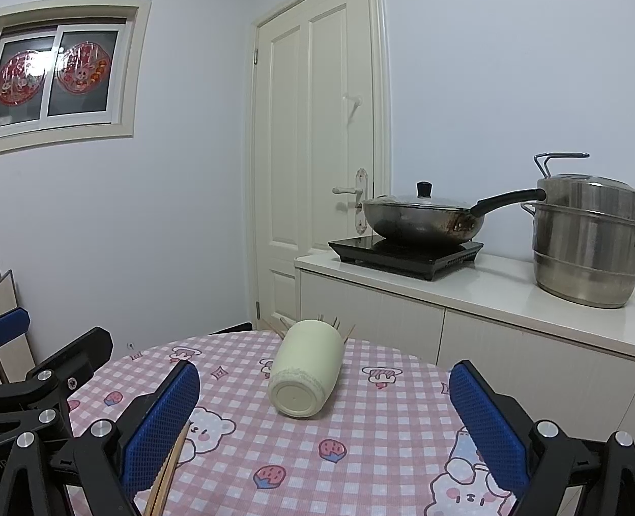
Give the pixel coordinates of the induction hob. It may not be in the frame, in which case answer "unknown". column 407, row 250
Where in the image can you see the steel steamer pot? It may not be in the frame, in which case answer "unknown". column 590, row 245
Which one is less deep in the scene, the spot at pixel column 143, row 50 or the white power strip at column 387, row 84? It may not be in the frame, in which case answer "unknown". unknown
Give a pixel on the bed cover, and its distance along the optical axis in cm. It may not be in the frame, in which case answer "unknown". unknown
How much distance separates the camera from the white counter at column 529, row 295? Roughly is fine. It may not be in the frame, in which case answer "unknown". The white counter at column 529, row 295 lies at roughly 49 centimetres from the camera.
